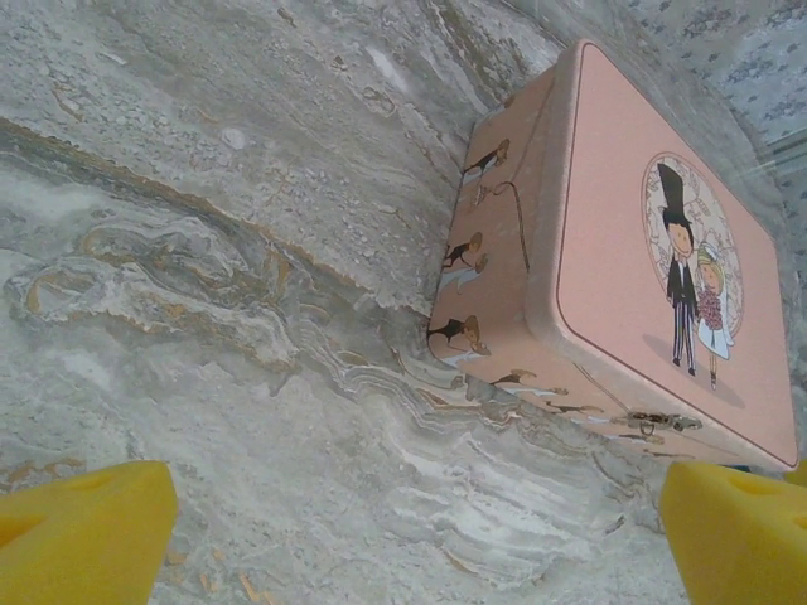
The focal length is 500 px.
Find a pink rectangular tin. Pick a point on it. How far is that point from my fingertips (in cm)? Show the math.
Where the fingertips would meet: pixel (411, 485), depth ≈ 9.3 cm
Pink rectangular tin: pixel (609, 289), depth ≈ 21.8 cm
Ahead = object depth − fingertip depth = 21.8 − 9.3 = 12.5 cm
Right of the fingertips ≈ 9.0 cm
Down from the fingertips ≈ -4.0 cm
Total distance = √(ahead² + right² + down²) = √(12.5² + 9.0² + (-4.0)²) = 15.9 cm
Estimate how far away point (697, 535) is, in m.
0.082
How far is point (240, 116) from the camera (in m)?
0.225
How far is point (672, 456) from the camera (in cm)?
33.3
